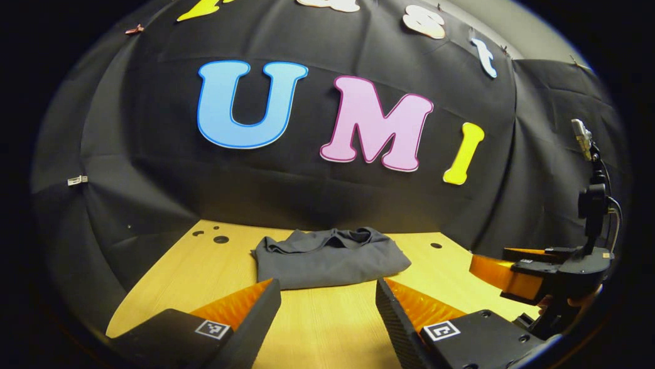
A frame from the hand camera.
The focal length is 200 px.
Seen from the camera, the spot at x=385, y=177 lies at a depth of 654 mm.
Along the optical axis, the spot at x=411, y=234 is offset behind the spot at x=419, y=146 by 166 mm.
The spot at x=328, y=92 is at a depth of 523 mm.
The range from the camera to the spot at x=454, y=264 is 546 mm.
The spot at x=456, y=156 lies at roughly 635 mm from the camera.
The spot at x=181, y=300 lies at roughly 265 mm from the camera.
